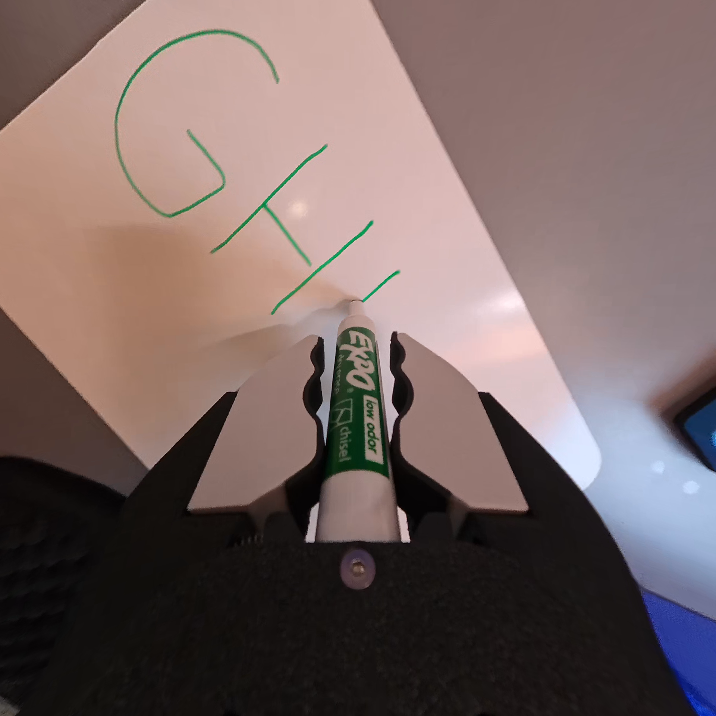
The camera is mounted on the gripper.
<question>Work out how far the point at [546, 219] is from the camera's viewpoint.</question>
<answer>0.150 m.</answer>
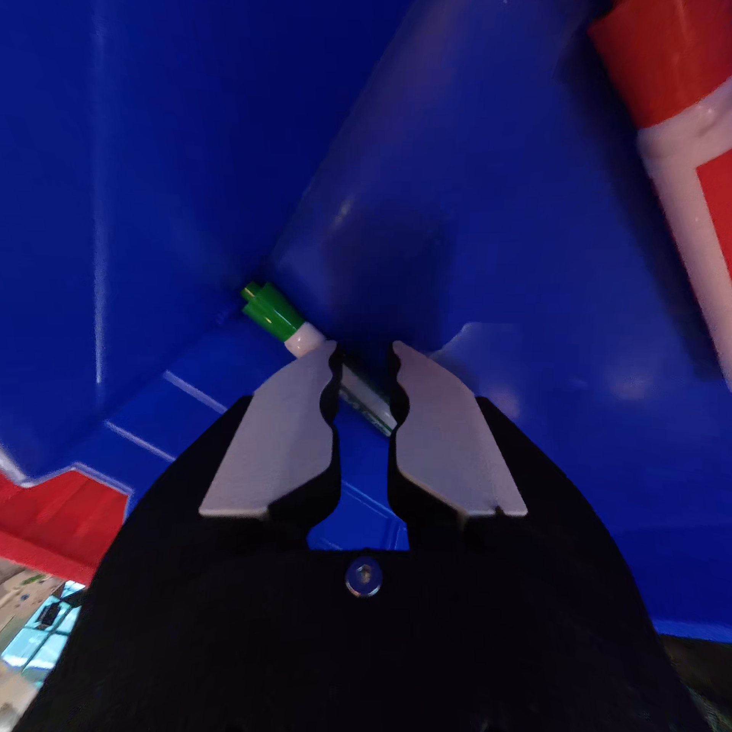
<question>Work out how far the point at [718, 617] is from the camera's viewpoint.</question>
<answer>0.151 m.</answer>
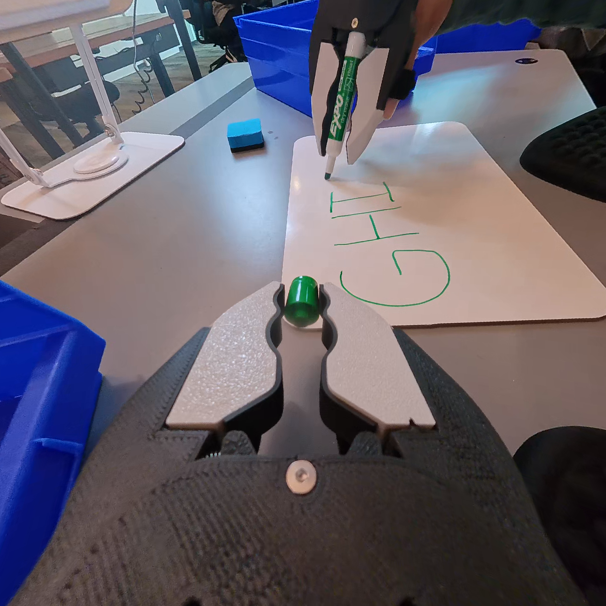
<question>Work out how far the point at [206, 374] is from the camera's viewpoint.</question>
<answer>0.076 m.</answer>
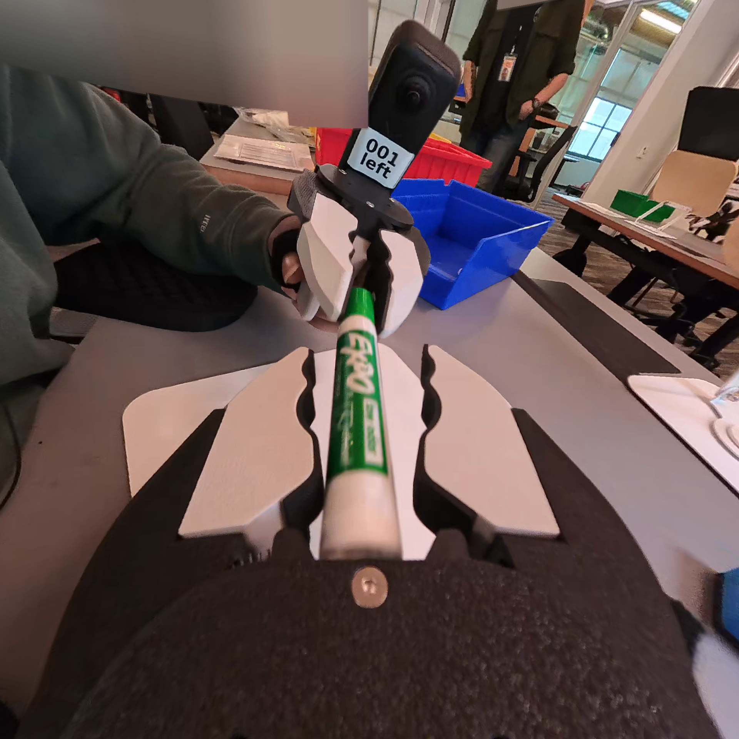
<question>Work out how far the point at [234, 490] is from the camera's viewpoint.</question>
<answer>0.069 m.</answer>
